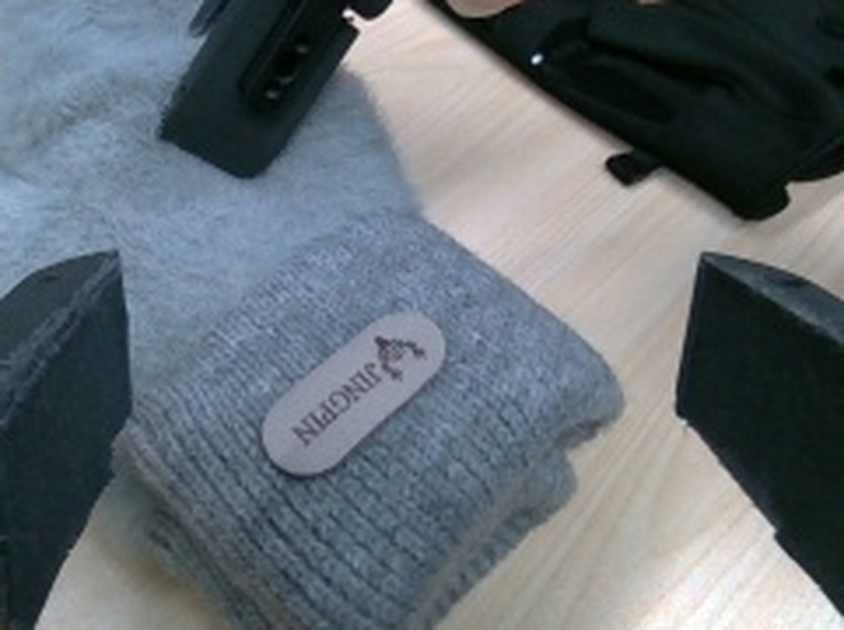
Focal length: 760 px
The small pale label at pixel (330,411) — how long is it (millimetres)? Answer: approximately 40 millimetres
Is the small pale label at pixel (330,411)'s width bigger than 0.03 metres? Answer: no
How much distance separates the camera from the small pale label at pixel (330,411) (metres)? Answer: approximately 0.134 metres
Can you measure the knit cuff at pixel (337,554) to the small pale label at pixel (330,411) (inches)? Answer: approximately 1.0 inches
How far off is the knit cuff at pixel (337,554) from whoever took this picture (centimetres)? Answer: approximately 12.0 centimetres
